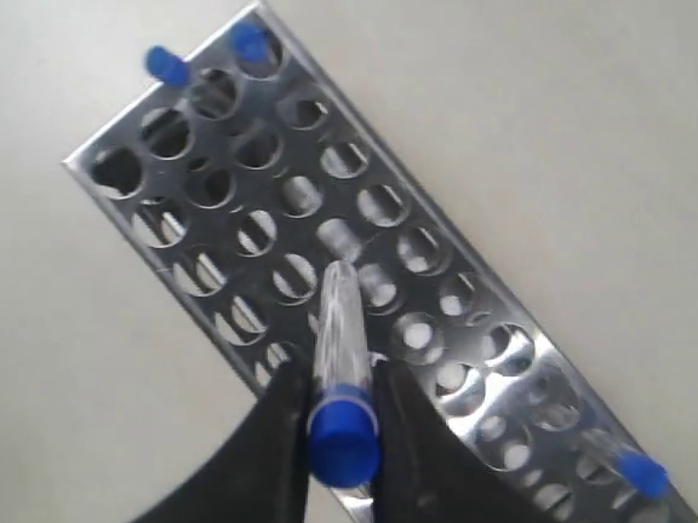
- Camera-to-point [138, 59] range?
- Approx. 13.1 inches
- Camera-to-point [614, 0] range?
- Approx. 13.0 inches
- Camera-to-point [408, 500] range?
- Approx. 3.0 inches
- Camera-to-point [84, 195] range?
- Approx. 13.0 inches
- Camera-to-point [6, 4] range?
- Approx. 13.1 inches
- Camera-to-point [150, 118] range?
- Approx. 9.6 inches
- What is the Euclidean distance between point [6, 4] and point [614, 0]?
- Approx. 13.3 inches
